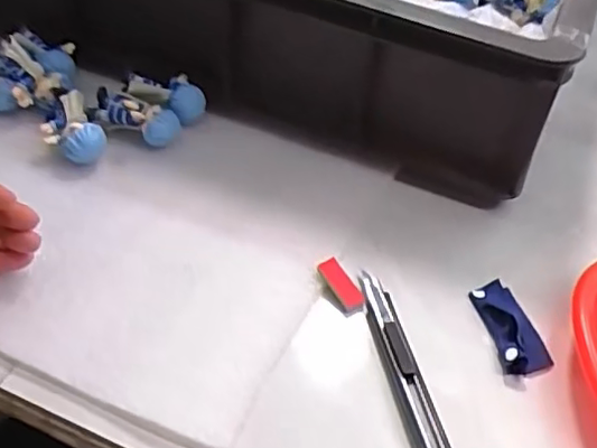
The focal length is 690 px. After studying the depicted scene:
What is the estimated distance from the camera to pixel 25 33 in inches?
21.66

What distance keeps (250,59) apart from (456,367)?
249 mm

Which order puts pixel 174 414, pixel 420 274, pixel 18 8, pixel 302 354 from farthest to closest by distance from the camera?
pixel 18 8 → pixel 420 274 → pixel 302 354 → pixel 174 414

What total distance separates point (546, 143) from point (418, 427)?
0.259m

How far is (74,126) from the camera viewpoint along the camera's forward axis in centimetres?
47.2

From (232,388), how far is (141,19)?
279 mm

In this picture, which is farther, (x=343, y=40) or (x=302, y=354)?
(x=343, y=40)

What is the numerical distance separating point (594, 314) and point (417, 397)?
0.408ft

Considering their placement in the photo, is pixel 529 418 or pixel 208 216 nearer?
pixel 529 418

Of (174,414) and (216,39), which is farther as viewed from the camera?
(216,39)

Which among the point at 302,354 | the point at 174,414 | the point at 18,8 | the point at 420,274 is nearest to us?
the point at 174,414

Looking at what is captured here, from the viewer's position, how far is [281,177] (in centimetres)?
49.3

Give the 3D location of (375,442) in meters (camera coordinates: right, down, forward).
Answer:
(0.039, 0.111, 0.351)

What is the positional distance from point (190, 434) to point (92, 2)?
1.079ft

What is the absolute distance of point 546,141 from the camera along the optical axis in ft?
1.695

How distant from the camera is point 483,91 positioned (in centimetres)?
42.6

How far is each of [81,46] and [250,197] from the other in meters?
0.190

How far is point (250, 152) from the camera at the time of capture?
1.671 feet

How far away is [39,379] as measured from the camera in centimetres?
36.4

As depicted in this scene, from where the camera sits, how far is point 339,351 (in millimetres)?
395

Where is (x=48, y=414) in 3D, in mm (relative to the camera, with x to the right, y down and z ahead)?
(-126, 97, 357)

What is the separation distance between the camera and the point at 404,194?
49.1 centimetres

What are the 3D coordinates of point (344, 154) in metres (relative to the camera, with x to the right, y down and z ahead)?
(0.034, -0.051, 0.505)
